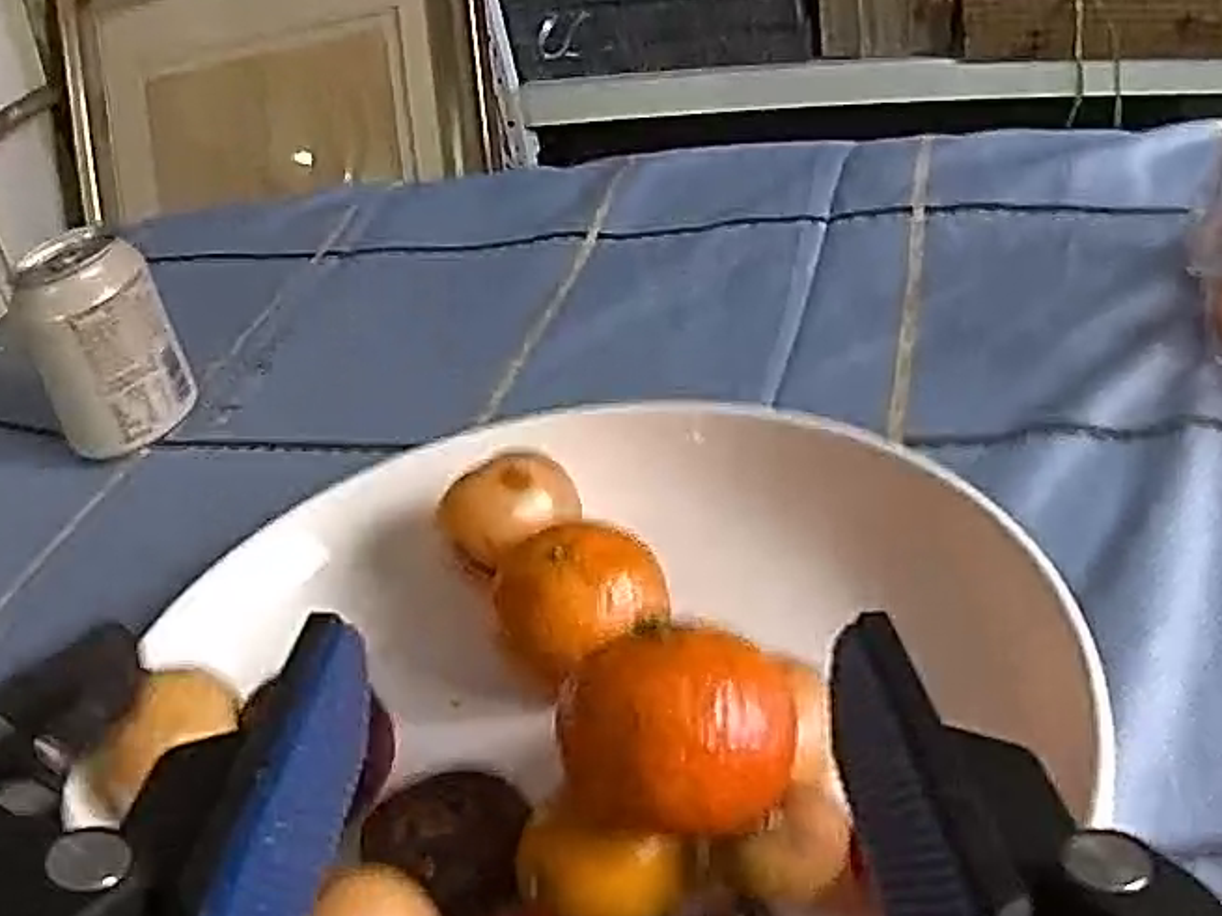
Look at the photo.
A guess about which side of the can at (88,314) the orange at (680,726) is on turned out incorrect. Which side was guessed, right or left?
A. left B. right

A

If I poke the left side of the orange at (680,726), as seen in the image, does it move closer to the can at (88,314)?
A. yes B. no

B

